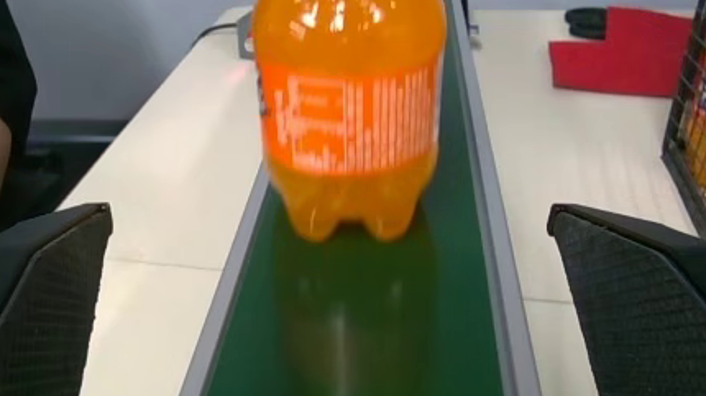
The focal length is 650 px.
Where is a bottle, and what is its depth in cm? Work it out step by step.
Pixel: (350, 20)
Endpoints: (255, 9), (444, 9)
Size in the image = 444 - 255 = 189 px
Actual size ≈ 5.9 cm
Depth = focal length * actual size / size in the image = 650 * 5.9 / 189 = 20.3 cm
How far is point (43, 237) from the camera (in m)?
0.08
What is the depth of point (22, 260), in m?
0.07
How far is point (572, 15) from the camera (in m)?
0.55
